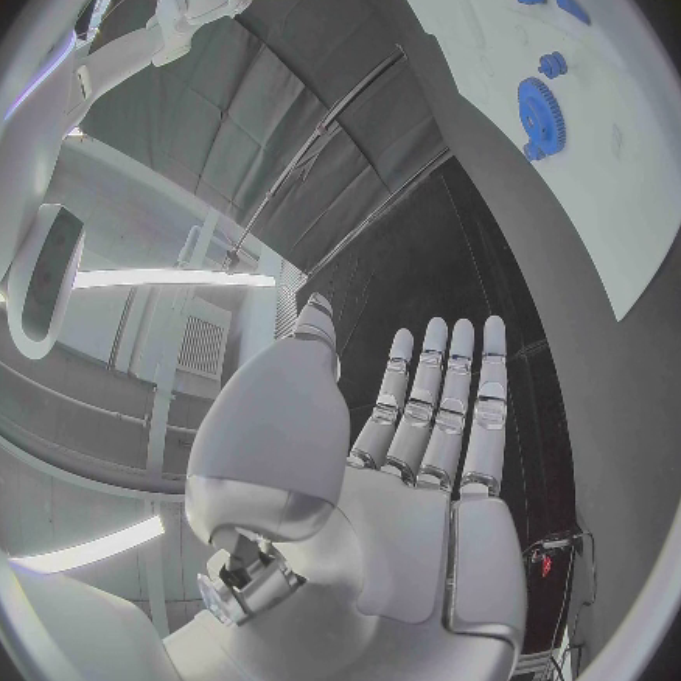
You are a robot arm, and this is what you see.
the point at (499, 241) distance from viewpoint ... 0.641 m
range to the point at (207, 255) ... 2.274 m
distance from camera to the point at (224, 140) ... 0.806 m
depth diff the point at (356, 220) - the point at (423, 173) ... 0.281 m
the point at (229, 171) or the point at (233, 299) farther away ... the point at (233, 299)
